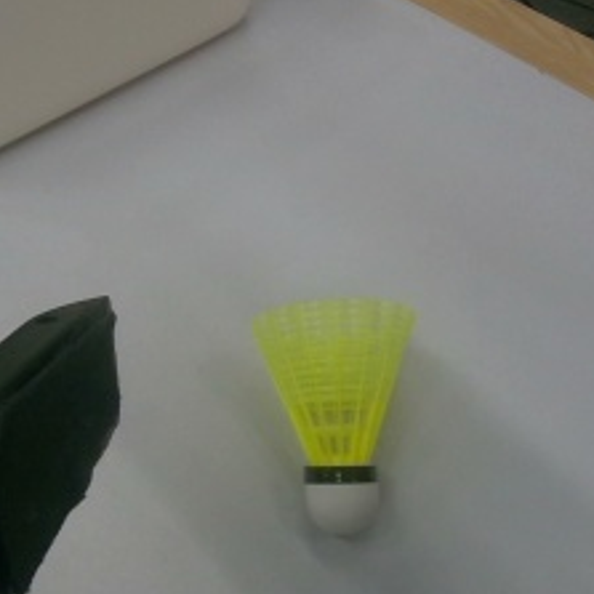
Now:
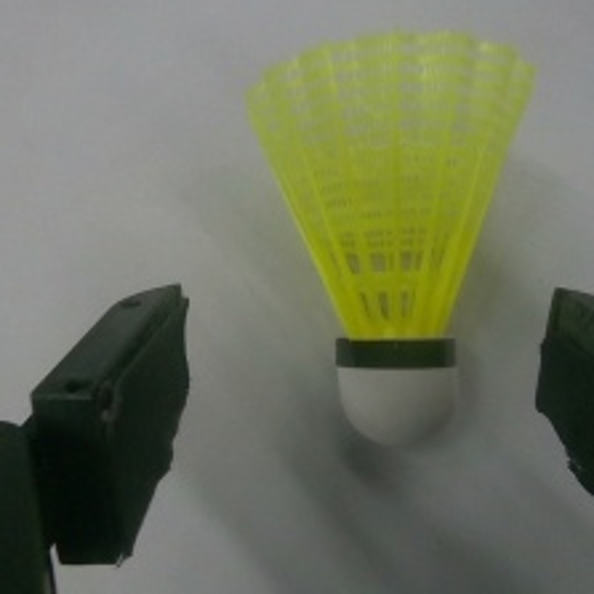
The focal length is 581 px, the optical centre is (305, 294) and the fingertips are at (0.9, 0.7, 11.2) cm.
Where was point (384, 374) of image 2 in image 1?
[334, 487]
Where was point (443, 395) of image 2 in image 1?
[371, 501]
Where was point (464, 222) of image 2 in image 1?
[378, 395]
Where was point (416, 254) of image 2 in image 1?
[351, 414]
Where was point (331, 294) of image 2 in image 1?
[301, 437]
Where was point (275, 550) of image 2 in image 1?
out of view
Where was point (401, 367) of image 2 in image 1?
[344, 483]
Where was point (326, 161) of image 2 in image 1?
[300, 361]
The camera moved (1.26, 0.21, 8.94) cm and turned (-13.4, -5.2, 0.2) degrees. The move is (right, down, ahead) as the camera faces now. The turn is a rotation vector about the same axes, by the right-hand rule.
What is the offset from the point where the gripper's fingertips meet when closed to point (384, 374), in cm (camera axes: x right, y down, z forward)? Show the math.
Match in image 1: (334, 487)
Lens distortion: small
With the camera's turn undone = (334, 487) rotated by (13.4, 5.2, -0.2) degrees = (385, 345)
Parallax in y = 345 − 374 = -29 px
Pixels from centre = 345 − 294 = 51 px
Depth = (focal length × move down − pixels from centre × move ahead) ÷ parallax = (581 × 0.21 − 51 × 8.94) ÷ (-29) = (122.01 − 455.94) ÷ (-29) = -333.93 ÷ (-29) = 11.5 cm
Right of the camera = (x − centre x) × depth ÷ focal length = (384 − 305) × 11.5 ÷ 581 = 1.6 cm
Down from the camera = (y − centre y) × depth ÷ focal length = (374 − 294) × 11.5 ÷ 581 = 1.6 cm
Offset = (right, down, depth) − fingertips = (1.6, 1.6, 11.5) − (0.9, 0.7, 11.2) = (0.7, 0.9, 0.3) cm
Between the fingers? yes
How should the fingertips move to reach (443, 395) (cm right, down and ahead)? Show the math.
Match in image 1: (371, 501)
Lens distortion: small
With the camera's turn undone = (371, 501) rotated by (13.4, 5.2, -0.2) degrees = (421, 359)
Parallax in y = 359 − 395 = -36 px
Pixels from centre = 359 − 294 = 65 px
Depth = (focal length × move down − pixels from centre × move ahead) ÷ parallax = (581 × 0.21 − 65 × 8.94) ÷ (-36) = (122.01 − 581.1) ÷ (-36) = -459.09 ÷ (-36) = 12.8 cm
Right of the camera = (x − centre x) × depth ÷ focal length = (443 − 305) × 12.8 ÷ 581 = 3.0 cm
Down from the camera = (y − centre y) × depth ÷ focal length = (395 − 294) × 12.8 ÷ 581 = 2.2 cm
Offset = (right, down, depth) − fingertips = (3.0, 2.2, 12.8) − (0.9, 0.7, 11.2) = (2.1, 1.5, 1.6) cm
Between the fingers? no
